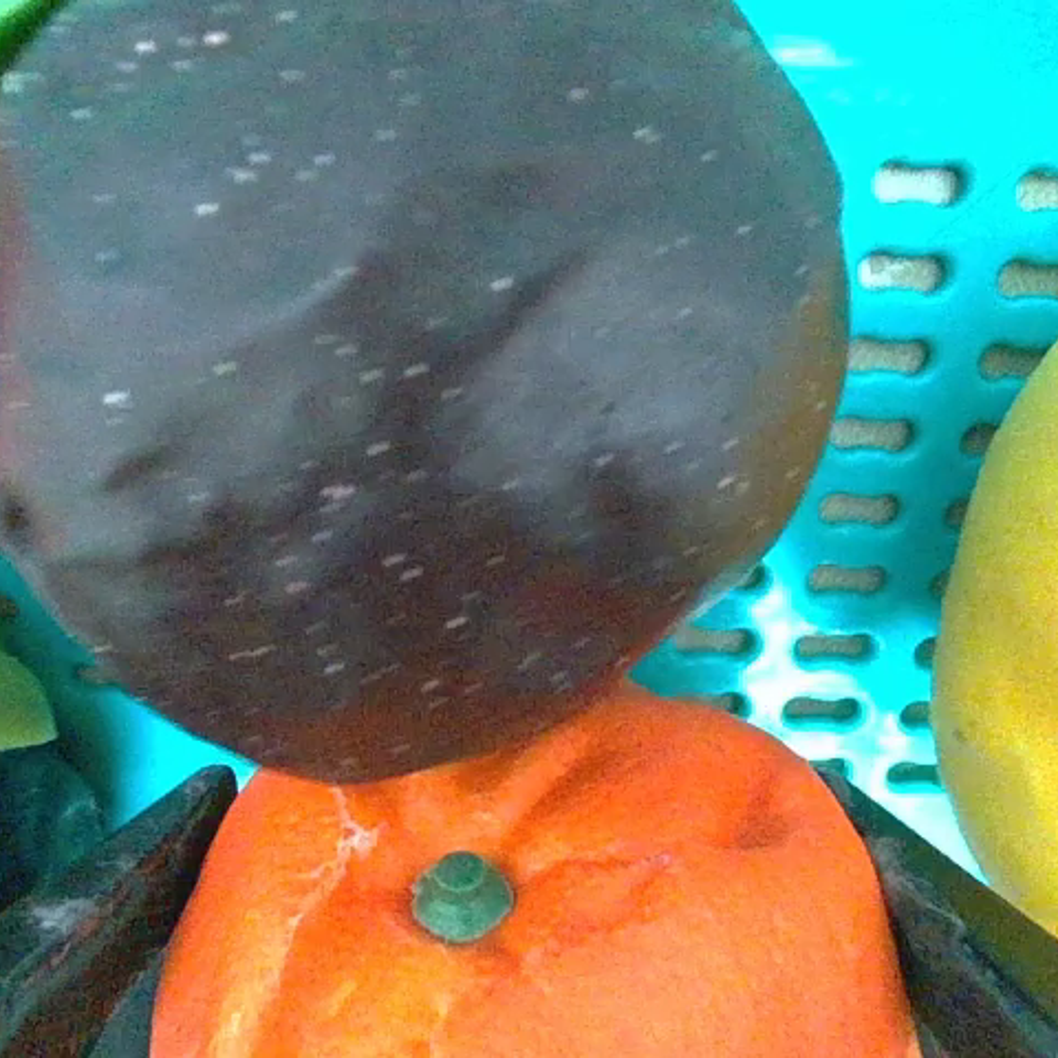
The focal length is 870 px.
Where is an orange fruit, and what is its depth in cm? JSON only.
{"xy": [541, 915], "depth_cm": 6.8}
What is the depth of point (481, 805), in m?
0.075
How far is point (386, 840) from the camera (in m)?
0.074
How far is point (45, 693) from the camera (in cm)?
11.5
